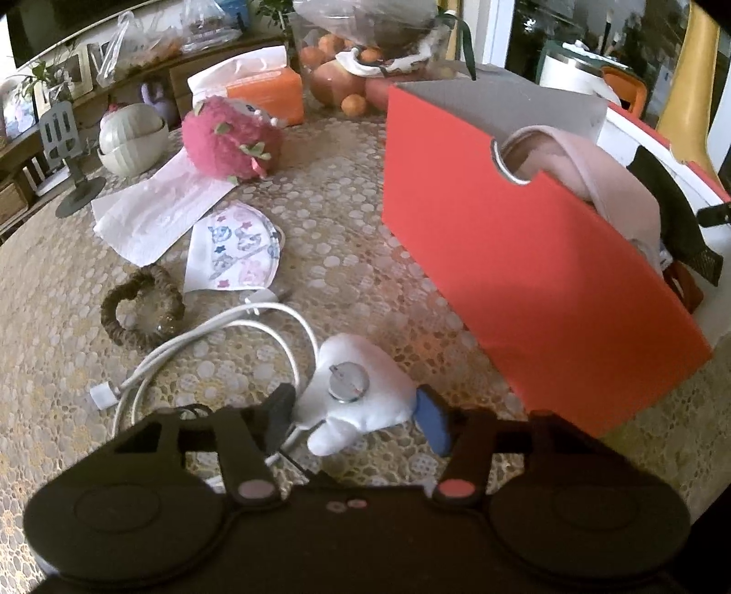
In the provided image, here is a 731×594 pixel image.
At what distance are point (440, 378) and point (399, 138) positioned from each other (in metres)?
0.139

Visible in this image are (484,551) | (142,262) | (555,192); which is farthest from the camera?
(142,262)

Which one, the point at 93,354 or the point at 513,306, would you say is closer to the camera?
the point at 513,306

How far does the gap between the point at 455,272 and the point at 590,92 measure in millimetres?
385

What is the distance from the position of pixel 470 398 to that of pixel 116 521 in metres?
0.161

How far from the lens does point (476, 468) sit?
66 millimetres

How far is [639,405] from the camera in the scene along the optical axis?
0.088 metres

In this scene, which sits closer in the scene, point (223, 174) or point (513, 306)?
point (513, 306)

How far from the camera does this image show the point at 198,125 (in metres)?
0.226

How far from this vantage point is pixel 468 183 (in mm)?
146

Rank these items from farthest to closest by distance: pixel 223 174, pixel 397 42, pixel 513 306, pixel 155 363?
1. pixel 397 42
2. pixel 223 174
3. pixel 155 363
4. pixel 513 306

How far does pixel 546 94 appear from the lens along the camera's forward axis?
0.201 m

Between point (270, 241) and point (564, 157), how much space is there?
0.217 metres

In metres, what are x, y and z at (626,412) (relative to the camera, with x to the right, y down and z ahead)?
(0.102, 0.038, 0.095)

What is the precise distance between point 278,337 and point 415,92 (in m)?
0.169

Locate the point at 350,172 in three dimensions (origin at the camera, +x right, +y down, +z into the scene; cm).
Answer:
(-0.7, -12.6, 29.2)

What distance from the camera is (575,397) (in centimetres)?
12.2

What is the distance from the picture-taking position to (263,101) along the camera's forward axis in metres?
0.320

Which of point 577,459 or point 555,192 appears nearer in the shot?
point 577,459

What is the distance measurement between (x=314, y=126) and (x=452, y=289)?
290 millimetres

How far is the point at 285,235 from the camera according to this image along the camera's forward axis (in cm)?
24.0

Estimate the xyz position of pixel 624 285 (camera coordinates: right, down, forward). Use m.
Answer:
(0.087, -0.008, 0.086)

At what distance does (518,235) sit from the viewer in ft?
0.424
